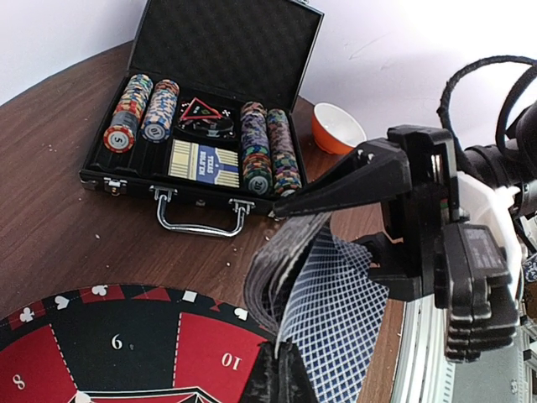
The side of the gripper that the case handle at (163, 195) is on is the left.
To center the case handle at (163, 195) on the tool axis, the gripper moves 13.0 centimeters left and 2.3 centimeters down.
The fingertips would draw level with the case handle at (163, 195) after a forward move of 21.0 centimeters.
